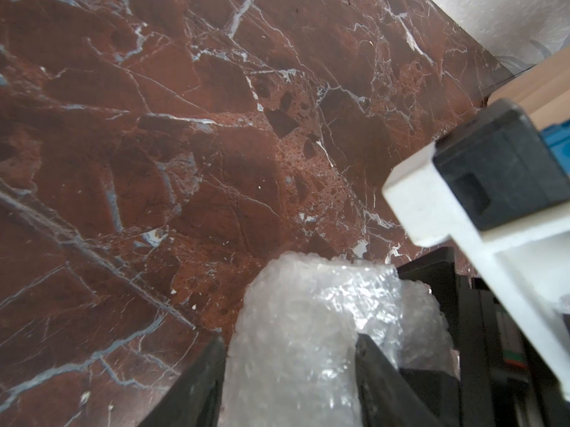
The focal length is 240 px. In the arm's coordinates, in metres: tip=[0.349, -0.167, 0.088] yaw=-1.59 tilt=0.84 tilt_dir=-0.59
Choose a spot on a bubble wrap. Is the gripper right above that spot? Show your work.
Bubble wrap: pixel (343, 309)
Spot straight below the gripper: (229, 315)
Offset right in the image ≈ 0.029 m
Offset up in the image ≈ 0.012 m
Image right, in the arm's axes = (cos(yaw), sin(yaw)) = (cos(-1.59), sin(-1.59)) = (-0.019, -1.000)
Image up, in the arm's axes = (-sin(yaw), cos(yaw)) = (1.000, -0.019)
Move = offset right * image right + offset up * image up = 0.029 * (-0.019, -1.000) + 0.012 * (1.000, -0.019) = (0.011, -0.029) m
Target = tip + move = (0.349, -0.167) + (0.011, -0.029) = (0.360, -0.196) m
Length of the move = sqrt(0.011^2 + (-0.029)^2) = 0.031 m
Lined up (within 0.02 m)? 0.031 >= 0.02, so no
